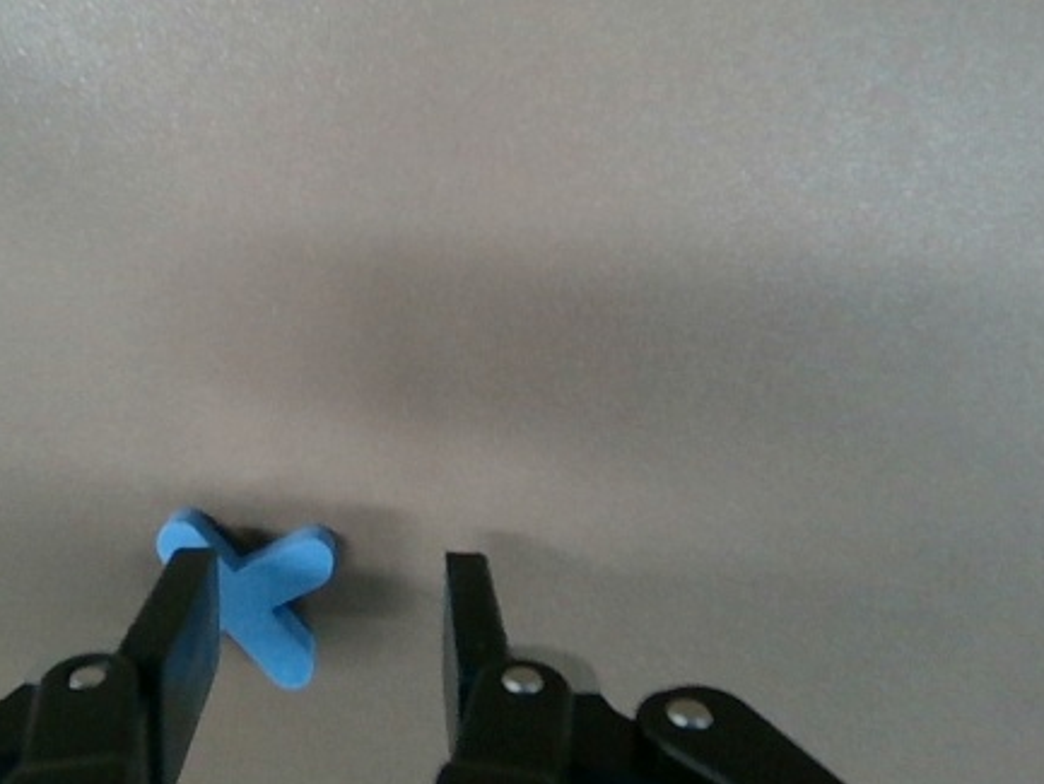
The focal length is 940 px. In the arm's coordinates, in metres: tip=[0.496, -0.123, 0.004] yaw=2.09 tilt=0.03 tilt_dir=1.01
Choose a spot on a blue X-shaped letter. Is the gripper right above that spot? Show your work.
Blue X-shaped letter: at (256, 594)
Going straight down, the gripper lands at: (330, 603)
Gap right in the picture ≈ -0.013 m
Gap up in the picture ≈ 0.006 m
Picture right, in the arm's axes = (cos(yaw), sin(yaw)) = (cos(2.09), sin(2.09)) = (-0.496, 0.868)
Picture up, in the arm's axes = (-sin(yaw), cos(yaw)) = (-0.868, -0.496)
Move = gap right · picture right + gap up · picture up = -0.013 · (-0.496, 0.868) + 0.006 · (-0.868, -0.496) = (0.001, -0.014) m
New position = tip + move = (0.496, -0.123) + (0.001, -0.014) = (0.497, -0.137) m
Distance to move = √(0.001² + (-0.014)²) = 0.014 m
Lined up (within 0.02 m)? 0.014 < 0.02, so yes
